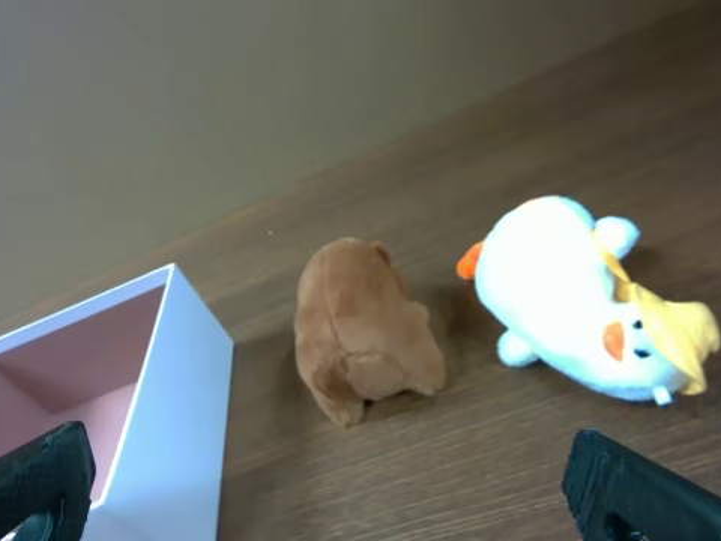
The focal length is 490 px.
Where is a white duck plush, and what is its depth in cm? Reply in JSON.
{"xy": [591, 319], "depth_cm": 23.8}
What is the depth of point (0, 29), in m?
0.487
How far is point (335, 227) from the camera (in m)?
0.488
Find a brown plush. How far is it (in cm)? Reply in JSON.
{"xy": [361, 331], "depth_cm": 26.0}
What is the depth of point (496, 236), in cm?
28.8
